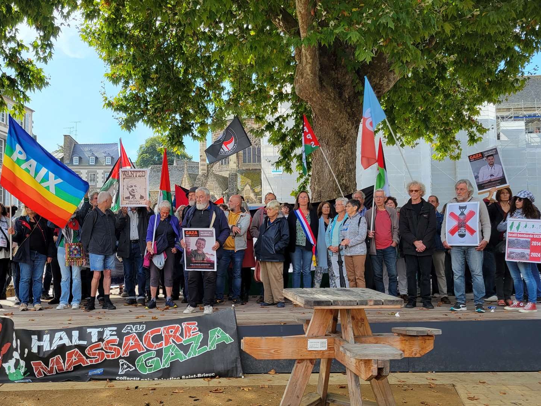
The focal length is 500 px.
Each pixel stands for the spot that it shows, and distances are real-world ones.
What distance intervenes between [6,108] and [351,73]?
7.33 metres

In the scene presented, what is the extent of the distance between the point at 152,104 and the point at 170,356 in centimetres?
903

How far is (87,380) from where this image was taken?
20.5ft

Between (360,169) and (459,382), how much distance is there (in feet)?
78.1

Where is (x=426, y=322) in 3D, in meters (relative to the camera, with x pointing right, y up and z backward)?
(2.01, -1.54, -6.56)

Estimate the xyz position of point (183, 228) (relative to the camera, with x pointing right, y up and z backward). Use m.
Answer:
(-1.44, -0.42, -8.26)

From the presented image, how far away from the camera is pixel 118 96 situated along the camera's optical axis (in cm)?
1428

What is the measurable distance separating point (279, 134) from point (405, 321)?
1013 cm

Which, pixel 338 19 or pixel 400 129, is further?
pixel 400 129

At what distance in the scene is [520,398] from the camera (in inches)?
219

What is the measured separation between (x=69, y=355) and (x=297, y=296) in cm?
343

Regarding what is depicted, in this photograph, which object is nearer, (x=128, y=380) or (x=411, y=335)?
(x=411, y=335)

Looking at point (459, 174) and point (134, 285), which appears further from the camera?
point (459, 174)

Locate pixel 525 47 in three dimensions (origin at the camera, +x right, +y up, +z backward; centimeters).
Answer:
(595, 362, -1193)

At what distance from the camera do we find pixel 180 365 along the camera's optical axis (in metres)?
6.30

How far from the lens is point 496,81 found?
43.2ft

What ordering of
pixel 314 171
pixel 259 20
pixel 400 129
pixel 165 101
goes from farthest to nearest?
pixel 400 129 > pixel 165 101 > pixel 314 171 > pixel 259 20

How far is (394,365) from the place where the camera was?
6.65 m

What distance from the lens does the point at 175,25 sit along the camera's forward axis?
41.7 feet

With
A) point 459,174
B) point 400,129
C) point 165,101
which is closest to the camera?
point 165,101

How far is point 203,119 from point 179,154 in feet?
4.55

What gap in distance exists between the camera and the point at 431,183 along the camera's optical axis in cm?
3027

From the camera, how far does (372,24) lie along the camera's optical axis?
7600 mm
